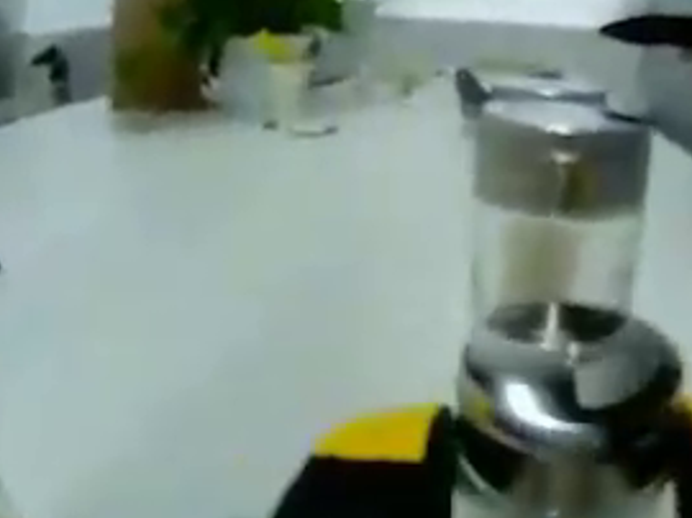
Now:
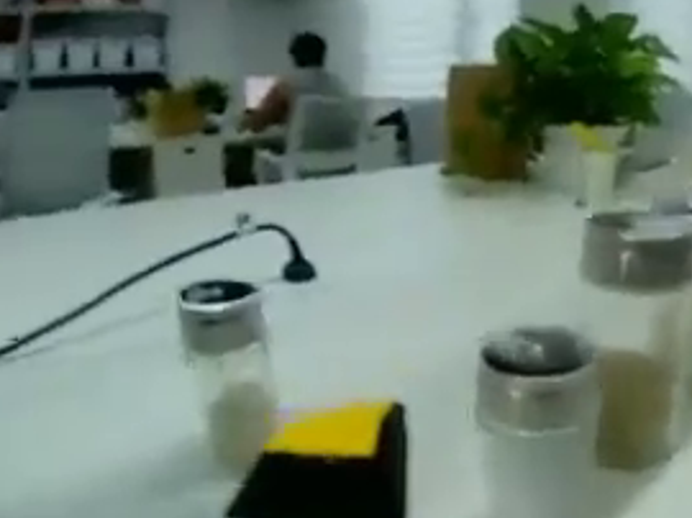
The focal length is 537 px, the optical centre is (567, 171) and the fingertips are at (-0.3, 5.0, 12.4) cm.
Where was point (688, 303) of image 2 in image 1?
[639, 223]
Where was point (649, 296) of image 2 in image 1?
[598, 218]
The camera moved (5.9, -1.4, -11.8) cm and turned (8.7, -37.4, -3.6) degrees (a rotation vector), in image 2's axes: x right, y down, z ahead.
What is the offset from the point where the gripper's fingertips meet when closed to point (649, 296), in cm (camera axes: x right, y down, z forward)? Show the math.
Match in image 1: (598, 218)
Lens distortion: small
Without the rotation = (598, 218) rotated by (-8.7, 37.4, 3.6) degrees = (1030, 351)
Shift in x = 1030 - 649 = 381 px
Pixels from centre = 1030 - 567 = 463 px
Depth = (focal length * move right - pixels from centre * move ahead) / shift = (537 * 5.9 - 463 * (-11.8)) / 381 = (3168.3 - (-5463.4)) / 381 = 8631.7 / 381 = 22.7 cm
Right of the camera ≈ 3.6 cm
Down from the camera ≈ 5.4 cm
Offset = (right, down, depth) - fingertips = (3.6, 5.4, 22.7) - (-0.3, 5.0, 12.4) = (3.9, 0.4, 10.3) cm
Would the fingertips close on that exact spot? no
